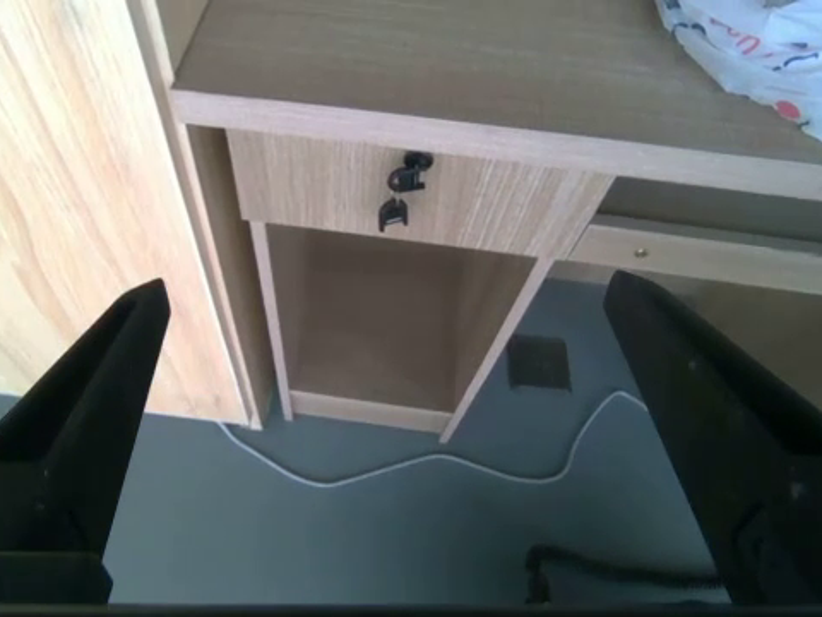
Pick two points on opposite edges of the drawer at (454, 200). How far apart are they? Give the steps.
Physical size ~ 28.8 cm
Opposite edges: (235, 174), (589, 217)
Size in the image = sqrt((589 - 235)**2 + (217 - 174)**2) = 357 px
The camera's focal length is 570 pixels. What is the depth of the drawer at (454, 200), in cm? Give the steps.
Distance = focal length * physical size / size in the image = 570 * 28.8 / 357 = 46.0 cm
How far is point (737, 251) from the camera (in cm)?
46.8
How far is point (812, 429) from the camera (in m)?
0.084
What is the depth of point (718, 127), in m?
0.378
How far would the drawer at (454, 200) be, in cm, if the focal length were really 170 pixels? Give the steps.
Distance = focal length * physical size / size in the image = 170 * 28.8 / 357 = 13.7 cm
